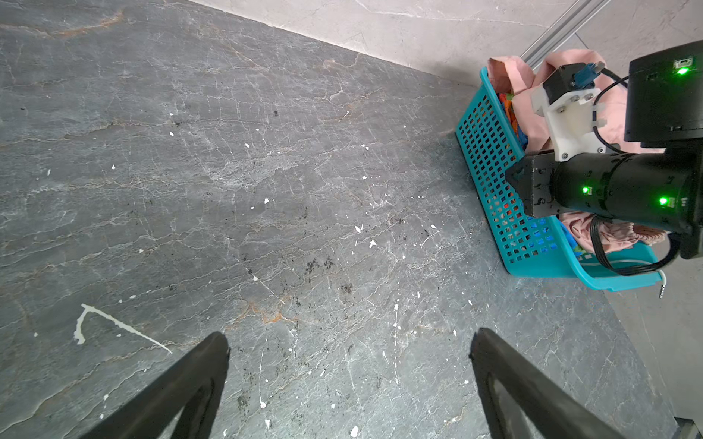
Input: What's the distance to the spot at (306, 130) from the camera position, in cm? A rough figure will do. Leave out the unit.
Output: 33
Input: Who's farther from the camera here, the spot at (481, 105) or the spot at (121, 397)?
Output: spot at (481, 105)
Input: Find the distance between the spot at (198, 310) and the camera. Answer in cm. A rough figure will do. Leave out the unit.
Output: 21
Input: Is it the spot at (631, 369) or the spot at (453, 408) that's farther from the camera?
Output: spot at (631, 369)
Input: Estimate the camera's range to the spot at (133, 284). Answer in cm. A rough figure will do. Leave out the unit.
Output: 20
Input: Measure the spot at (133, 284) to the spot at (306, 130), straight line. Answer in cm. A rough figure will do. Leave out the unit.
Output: 24
